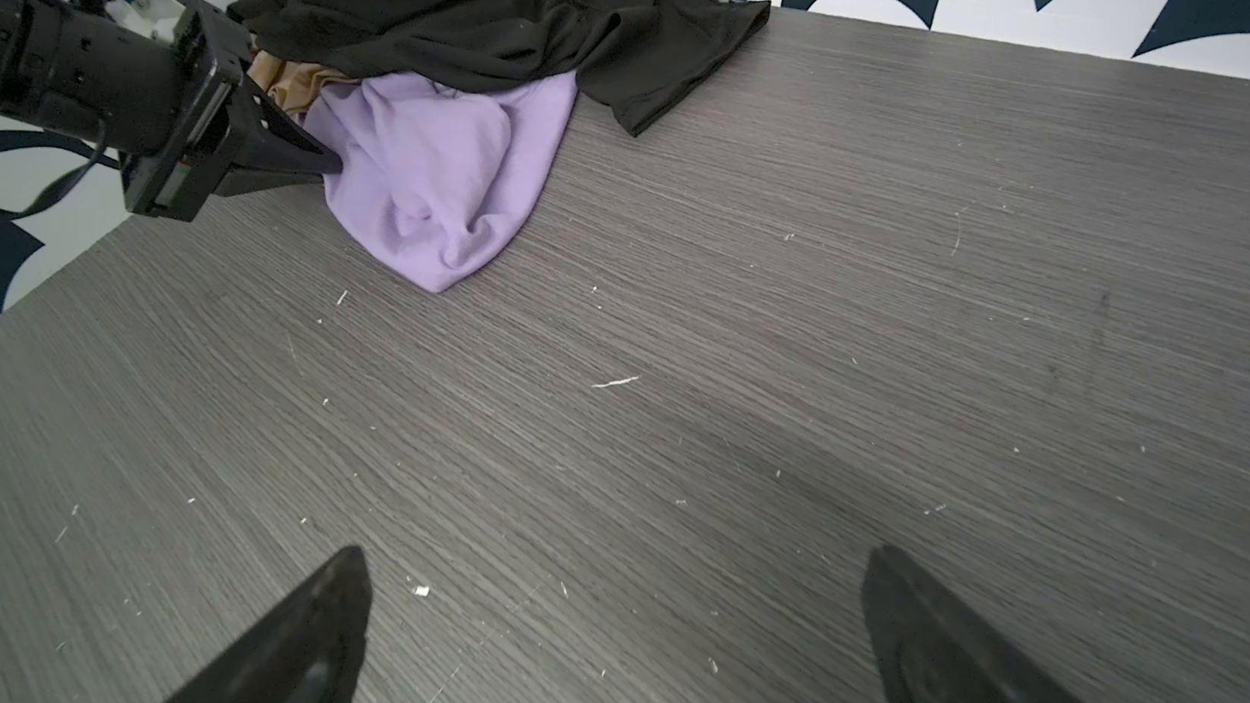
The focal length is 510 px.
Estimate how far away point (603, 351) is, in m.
0.264
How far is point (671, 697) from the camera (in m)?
0.179
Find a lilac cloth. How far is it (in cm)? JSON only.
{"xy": [435, 189], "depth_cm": 29.6}
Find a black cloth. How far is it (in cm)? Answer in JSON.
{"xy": [465, 1], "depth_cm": 39.4}
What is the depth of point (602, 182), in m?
0.338
